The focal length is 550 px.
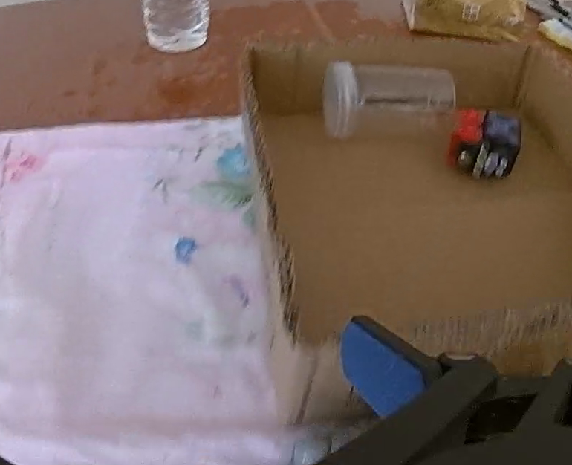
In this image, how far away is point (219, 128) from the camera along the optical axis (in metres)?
0.42

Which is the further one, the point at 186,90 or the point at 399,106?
the point at 186,90

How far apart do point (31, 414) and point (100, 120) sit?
257mm

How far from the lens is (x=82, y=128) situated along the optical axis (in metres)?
0.40

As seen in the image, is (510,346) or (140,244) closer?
(510,346)

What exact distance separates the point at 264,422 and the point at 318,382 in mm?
54

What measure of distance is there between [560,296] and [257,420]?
7.58 inches

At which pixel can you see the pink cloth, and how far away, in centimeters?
(38,241), 32.2 centimeters

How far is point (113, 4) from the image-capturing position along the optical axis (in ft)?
1.91

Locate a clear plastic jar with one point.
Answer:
(391, 96)

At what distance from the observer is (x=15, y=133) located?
39.2cm

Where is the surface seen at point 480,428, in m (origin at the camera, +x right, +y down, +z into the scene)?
(0.038, 0.037, 0.096)

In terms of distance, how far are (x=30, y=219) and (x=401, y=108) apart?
0.869ft

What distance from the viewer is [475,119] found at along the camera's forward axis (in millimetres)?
377

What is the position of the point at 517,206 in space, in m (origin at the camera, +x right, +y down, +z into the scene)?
(0.161, -0.015, 0.359)

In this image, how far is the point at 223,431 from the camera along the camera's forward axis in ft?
0.83

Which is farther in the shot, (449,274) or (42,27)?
(42,27)

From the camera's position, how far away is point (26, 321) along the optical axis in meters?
0.28

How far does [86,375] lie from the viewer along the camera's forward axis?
0.27 meters
